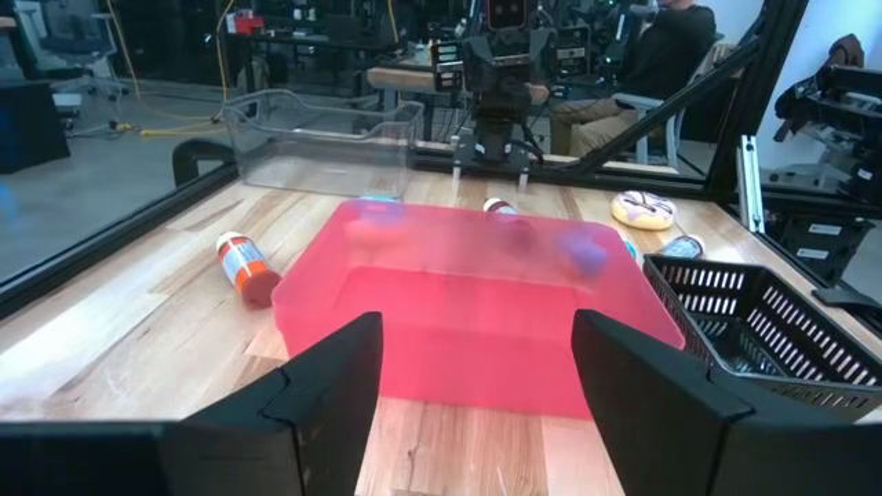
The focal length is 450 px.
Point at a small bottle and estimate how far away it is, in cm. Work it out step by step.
Pixel: (255, 280)
Edge pixels: (230, 282), (263, 256)
Size in the image = √((263 − 230)² + (282 − 256)²) = 42 px
Actual size ≈ 3.3 cm
Distance from the camera = focal length × actual size / size in the image = 450 × 3.3 / 42 = 35.4 cm
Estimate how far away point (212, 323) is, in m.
0.350
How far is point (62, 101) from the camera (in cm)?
380.6
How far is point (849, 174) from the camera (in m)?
0.720
